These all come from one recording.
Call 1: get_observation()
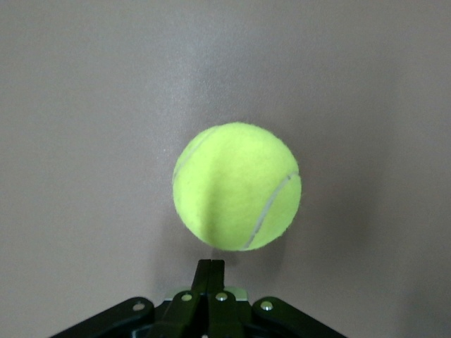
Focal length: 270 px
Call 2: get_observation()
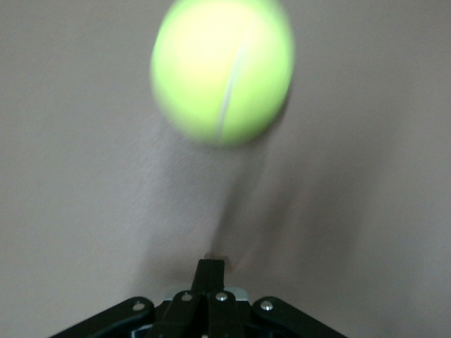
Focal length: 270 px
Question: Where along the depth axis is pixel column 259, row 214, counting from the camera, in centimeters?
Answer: 15.8cm

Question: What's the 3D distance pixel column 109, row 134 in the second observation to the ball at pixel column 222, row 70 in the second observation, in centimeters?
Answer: 7.8cm

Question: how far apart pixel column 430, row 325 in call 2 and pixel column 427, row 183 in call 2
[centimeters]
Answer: 8.2cm

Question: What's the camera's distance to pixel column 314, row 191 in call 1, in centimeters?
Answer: 17.2cm

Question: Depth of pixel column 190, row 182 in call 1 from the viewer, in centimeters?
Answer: 12.7cm

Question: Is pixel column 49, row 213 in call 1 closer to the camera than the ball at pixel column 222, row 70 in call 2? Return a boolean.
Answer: false

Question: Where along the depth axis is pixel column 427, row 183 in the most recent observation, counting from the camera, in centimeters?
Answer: 15.9cm

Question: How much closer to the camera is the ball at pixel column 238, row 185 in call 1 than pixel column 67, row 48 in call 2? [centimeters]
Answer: 3.7cm

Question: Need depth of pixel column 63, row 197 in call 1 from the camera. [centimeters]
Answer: 17.9cm

